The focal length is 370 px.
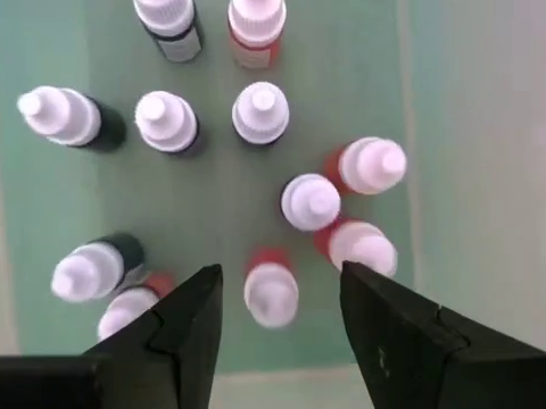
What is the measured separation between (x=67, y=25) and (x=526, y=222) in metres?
0.204

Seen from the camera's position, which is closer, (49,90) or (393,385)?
(393,385)

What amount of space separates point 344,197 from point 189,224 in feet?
0.210

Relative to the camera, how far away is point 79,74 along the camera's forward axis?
14.4 centimetres

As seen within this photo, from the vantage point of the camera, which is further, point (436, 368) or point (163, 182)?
point (163, 182)

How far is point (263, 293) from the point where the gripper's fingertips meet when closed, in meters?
0.009

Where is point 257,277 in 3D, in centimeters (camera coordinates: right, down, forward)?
(-0.5, 2.4, 11.8)

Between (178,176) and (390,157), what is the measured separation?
0.083 m

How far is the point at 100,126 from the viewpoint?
0.119 m

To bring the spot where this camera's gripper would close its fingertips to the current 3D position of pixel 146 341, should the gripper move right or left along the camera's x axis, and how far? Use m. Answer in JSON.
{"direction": "left", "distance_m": 0.023}

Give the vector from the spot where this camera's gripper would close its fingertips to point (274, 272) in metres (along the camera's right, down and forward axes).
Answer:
(-0.001, 0.002, 0.009)

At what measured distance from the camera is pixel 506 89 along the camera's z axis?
0.156 m

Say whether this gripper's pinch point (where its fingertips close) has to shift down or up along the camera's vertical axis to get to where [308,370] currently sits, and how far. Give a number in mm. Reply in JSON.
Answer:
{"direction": "down", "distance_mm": 49}

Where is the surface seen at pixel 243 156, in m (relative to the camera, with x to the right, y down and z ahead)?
(-0.012, -0.020, 0.149)

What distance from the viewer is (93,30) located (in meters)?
0.144

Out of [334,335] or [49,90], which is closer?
[49,90]

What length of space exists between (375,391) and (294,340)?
71 mm

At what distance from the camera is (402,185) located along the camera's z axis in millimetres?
154

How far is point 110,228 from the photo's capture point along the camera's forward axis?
0.481 feet

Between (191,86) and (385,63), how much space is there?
0.258 ft

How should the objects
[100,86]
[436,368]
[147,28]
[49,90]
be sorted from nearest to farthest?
[436,368] → [49,90] → [147,28] → [100,86]

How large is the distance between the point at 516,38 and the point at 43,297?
0.724 feet

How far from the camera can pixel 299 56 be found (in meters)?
0.150

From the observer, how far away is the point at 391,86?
0.500ft

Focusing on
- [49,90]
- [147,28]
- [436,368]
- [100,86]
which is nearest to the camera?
[436,368]

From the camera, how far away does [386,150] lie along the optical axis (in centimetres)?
10.7

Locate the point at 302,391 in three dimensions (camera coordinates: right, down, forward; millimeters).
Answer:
(12, 78, 153)
